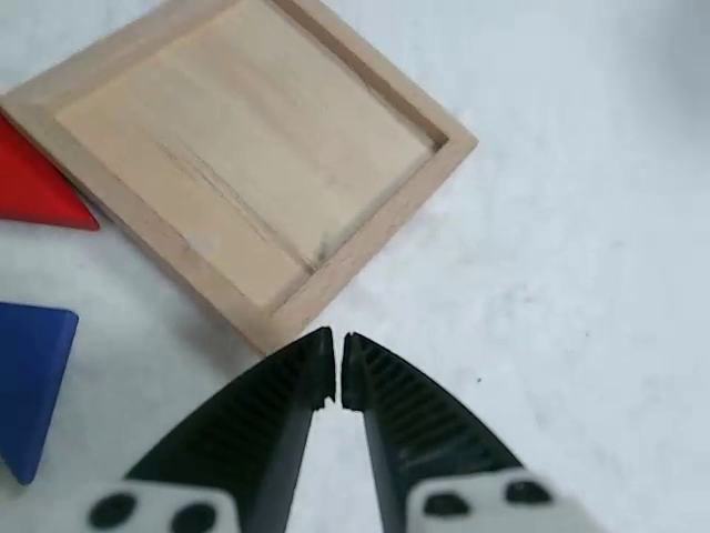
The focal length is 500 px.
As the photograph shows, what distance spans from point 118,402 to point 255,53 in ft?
0.490

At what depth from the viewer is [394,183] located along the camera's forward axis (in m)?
0.206

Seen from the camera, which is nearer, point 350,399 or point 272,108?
point 350,399

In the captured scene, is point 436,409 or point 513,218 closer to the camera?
point 436,409

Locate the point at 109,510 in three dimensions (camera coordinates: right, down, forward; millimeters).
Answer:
(-34, 36, 72)

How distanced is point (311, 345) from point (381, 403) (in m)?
0.026

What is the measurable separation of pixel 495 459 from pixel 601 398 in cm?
13.1

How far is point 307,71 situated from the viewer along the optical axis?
0.720ft

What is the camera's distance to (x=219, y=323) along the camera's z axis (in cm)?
17.4

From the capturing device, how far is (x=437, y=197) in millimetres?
211

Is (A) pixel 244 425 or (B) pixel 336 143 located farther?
(B) pixel 336 143

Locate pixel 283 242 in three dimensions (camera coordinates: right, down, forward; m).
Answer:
(-0.025, -0.006, 0.188)

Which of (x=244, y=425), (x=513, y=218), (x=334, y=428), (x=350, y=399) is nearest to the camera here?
(x=244, y=425)

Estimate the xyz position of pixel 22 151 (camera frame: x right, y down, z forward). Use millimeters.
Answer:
(-118, -39, 182)

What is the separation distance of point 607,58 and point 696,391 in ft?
0.552

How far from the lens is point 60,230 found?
0.577 feet

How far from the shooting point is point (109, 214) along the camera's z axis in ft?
0.591

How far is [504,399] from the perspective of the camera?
184 mm

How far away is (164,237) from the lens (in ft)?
0.585

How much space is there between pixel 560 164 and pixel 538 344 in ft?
0.283

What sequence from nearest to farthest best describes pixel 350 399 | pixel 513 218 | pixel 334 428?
pixel 350 399 → pixel 334 428 → pixel 513 218

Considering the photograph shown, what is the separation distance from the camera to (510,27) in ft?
0.842

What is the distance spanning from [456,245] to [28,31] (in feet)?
0.629
